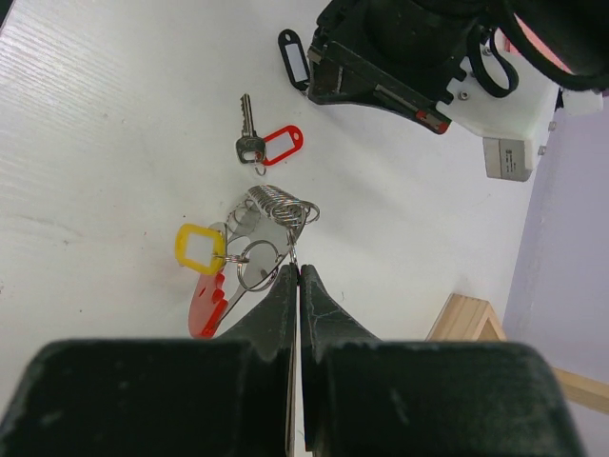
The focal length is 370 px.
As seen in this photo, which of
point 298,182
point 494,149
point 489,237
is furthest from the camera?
point 489,237

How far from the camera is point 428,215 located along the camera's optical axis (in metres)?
0.450

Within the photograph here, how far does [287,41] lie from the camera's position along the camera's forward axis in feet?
0.981

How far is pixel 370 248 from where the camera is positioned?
38.8 centimetres

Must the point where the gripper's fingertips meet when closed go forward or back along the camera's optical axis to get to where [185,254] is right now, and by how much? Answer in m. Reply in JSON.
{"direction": "forward", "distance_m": 0.108}

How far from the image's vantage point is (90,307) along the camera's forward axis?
22.8 centimetres

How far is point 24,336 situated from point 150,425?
0.235 m

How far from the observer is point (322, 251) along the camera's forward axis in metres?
0.345

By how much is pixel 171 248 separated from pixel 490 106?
21.9 cm

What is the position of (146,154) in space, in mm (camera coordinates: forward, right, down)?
(241, -103, -49)

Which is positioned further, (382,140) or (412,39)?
(382,140)

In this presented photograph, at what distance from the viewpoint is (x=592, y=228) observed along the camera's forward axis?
0.585 metres

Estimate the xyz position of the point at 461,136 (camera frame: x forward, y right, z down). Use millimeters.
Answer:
(481, 204, -121)

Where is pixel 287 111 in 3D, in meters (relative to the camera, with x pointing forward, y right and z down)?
(0.307, -0.014, -0.097)

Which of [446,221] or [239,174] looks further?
[446,221]

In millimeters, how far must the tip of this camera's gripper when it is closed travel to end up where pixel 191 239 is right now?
133

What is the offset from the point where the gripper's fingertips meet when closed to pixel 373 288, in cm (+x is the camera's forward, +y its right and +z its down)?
(24.6, 7.5, 4.5)

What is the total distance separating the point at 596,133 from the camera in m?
0.625

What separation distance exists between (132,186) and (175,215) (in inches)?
1.33

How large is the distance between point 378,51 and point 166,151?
0.148 meters

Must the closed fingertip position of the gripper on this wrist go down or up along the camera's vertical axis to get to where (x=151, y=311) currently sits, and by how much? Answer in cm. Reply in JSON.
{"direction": "down", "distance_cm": 3.9}

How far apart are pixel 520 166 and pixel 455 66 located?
0.070 m

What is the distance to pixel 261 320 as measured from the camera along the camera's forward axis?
9.0 cm

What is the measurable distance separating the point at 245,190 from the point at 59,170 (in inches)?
4.82

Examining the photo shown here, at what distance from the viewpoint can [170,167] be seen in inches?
9.91

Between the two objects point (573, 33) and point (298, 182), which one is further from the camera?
point (298, 182)

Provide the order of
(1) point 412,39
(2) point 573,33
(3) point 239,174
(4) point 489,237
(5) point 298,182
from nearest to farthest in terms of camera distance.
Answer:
(2) point 573,33 < (1) point 412,39 < (3) point 239,174 < (5) point 298,182 < (4) point 489,237
